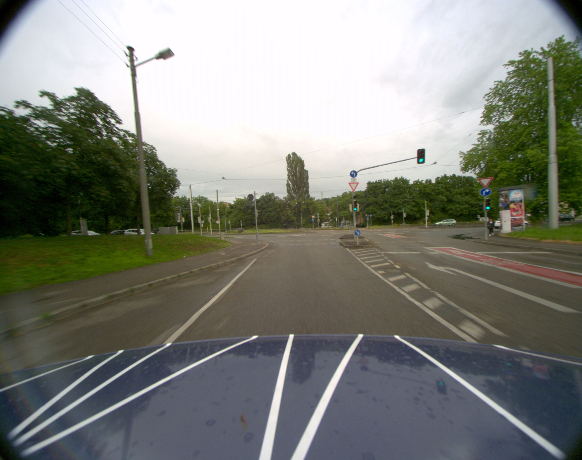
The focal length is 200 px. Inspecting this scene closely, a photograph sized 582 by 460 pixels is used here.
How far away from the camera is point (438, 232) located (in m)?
25.1

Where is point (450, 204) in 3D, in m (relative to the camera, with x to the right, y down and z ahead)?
(41.90, -7.29, 53.96)

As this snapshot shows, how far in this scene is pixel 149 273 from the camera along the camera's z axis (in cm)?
767

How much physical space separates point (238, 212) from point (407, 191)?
47.8 meters

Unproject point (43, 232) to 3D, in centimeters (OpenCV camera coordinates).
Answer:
(-1572, -1, 1294)

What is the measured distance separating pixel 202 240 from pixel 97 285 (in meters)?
10.1

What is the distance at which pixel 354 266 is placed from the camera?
27.8ft

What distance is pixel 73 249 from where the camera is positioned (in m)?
8.63

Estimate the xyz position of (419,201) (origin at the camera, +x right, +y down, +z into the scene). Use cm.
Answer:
(3401, -820, 5466)

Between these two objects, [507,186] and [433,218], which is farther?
[433,218]

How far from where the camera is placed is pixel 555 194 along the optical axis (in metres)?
16.0

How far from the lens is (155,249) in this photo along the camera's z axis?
36.3ft

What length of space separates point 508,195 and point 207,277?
23616 mm

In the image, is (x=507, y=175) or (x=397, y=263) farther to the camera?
(x=507, y=175)

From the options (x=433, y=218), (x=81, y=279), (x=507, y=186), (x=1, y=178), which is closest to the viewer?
(x=81, y=279)

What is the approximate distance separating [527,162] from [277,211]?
156 ft

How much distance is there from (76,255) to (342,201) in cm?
6320

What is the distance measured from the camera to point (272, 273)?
749cm

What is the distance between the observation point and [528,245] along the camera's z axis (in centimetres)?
1161

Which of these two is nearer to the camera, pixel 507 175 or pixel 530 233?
pixel 530 233

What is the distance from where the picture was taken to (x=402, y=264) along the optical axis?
8.50 m

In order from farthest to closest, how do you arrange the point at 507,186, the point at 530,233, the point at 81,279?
the point at 507,186 → the point at 530,233 → the point at 81,279

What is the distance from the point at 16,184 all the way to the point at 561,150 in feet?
110
